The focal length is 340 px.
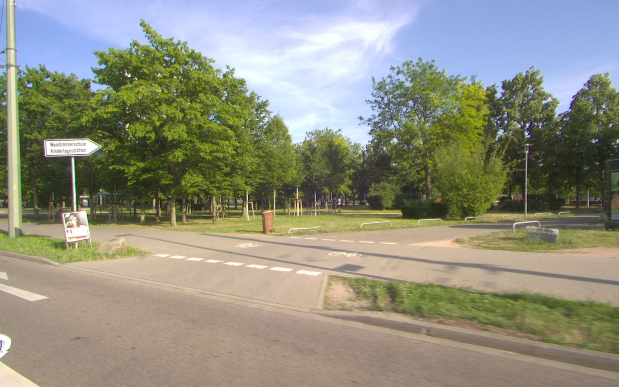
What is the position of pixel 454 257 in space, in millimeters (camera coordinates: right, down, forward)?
(3532, 1491, 8224)

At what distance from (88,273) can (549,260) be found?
10.4m

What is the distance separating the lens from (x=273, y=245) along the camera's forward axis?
10651 mm

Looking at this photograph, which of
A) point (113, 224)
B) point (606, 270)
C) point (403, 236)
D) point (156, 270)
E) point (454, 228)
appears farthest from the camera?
point (113, 224)

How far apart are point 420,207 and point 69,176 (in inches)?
982

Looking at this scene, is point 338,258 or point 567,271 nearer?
point 567,271

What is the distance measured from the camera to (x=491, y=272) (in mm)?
6605

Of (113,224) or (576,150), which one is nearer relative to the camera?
(113,224)

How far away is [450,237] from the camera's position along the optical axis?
39.1 feet

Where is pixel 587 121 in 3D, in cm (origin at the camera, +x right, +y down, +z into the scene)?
(2558, -634, 3141)

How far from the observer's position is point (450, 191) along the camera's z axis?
71.3 feet

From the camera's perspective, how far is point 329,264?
7673mm

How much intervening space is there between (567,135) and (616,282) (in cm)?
3267

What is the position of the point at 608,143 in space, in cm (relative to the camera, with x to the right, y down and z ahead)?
(2588, -412, 2942)

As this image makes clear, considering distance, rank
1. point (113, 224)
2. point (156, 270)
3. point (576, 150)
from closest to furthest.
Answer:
point (156, 270) < point (113, 224) < point (576, 150)

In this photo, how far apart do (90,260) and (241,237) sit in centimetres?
482

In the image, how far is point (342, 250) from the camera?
9544mm

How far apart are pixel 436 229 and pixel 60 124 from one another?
87.0ft

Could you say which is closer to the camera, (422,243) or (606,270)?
(606,270)

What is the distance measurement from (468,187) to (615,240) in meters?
11.1

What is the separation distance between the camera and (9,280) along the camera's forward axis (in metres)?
7.07

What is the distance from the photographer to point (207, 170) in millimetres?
18910

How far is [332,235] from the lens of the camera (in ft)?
43.9
